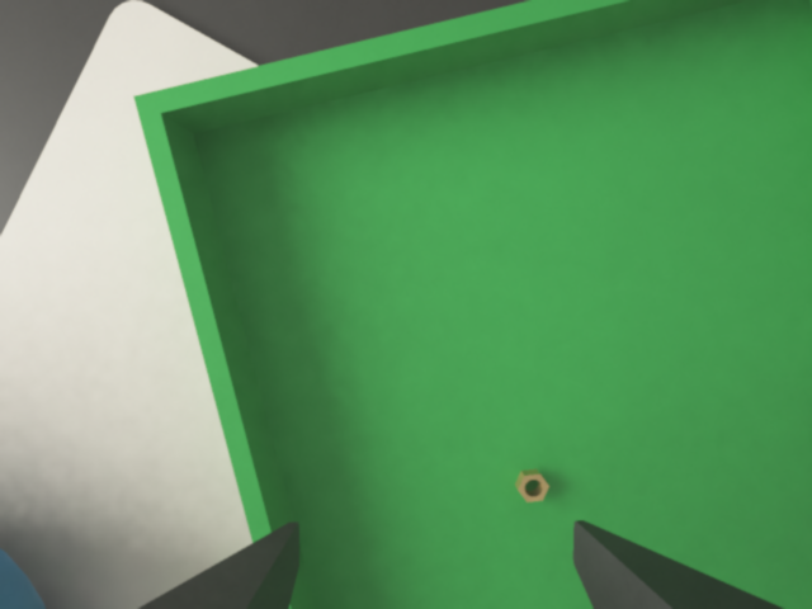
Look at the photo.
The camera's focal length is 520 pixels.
Measured from the fingertips in the gripper frame, the spot at pixel (31, 248) lies 14.0 cm to the left, 7.5 cm up and 6.3 cm forward.
To line the gripper up with the tray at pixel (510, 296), it needs to move 3.0 cm to the right.
For pointing at the tray, the required shift in the wrist image is up.
The axial distance from the jaws to the nut is 5.6 cm.
Relative to where the gripper currently aims, the spot at pixel (43, 74) lies 13.4 cm to the left and 13.6 cm up.
